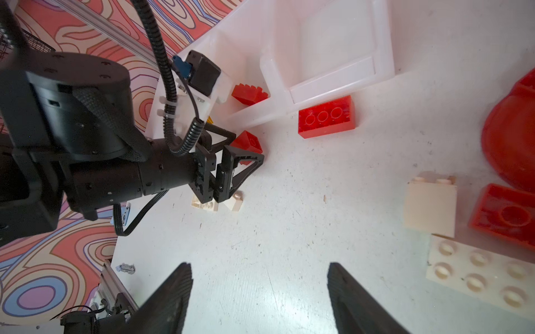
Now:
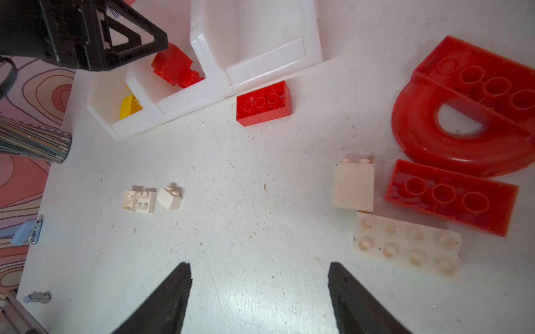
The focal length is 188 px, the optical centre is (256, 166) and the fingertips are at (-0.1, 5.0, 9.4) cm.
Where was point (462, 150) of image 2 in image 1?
out of view
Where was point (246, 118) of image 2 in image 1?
[308, 132]
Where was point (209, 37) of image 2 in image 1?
[276, 60]
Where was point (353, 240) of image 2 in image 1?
[427, 265]
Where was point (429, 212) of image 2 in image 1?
[532, 247]
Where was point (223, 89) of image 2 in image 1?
[287, 106]
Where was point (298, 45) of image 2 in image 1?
[367, 63]
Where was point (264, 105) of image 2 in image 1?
[327, 119]
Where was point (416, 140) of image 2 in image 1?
[515, 161]
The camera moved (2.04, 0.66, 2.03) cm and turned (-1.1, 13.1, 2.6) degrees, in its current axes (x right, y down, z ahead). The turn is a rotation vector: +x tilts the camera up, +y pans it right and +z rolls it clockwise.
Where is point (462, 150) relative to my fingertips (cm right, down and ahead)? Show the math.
In image 1: out of view, so can't triangulate
Depth by eye ≈ 13.8 cm
Right of the camera = (x - centre x) × depth / focal length = (462 - 256) × 13.8 / 188 = 15.1 cm
Down from the camera = (y - centre y) × depth / focal length = (150 - 166) × 13.8 / 188 = -1.2 cm
Offset = (right, down, depth) - fingertips = (15.1, -1.2, 13.8) - (-0.1, 5.0, 9.4) = (15.2, -6.2, 4.4) cm
Between the fingers? no
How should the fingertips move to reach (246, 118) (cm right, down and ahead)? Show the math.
In image 1: (308, 132)
Lens distortion: small
With the camera's turn undone = (308, 132) rotated by (1.1, -13.1, -2.6) degrees = (262, 128)
Shift in x = 262 - 246 = 16 px
Pixels from centre = 262 - 256 = 6 px
Depth = (focal length × move right - pixels from centre × move ahead) / shift = (188 × 2.04 - 6 × 2.03) / 16 = (383.52 - 12.18) / 16 = 371.34 / 16 = 23.2 cm
Right of the camera ≈ -1.3 cm
Down from the camera ≈ -5.5 cm
Offset = (right, down, depth) - fingertips = (-1.3, -5.5, 23.2) - (-0.1, 5.0, 9.4) = (-1.2, -10.5, 13.8) cm
Between the fingers? no
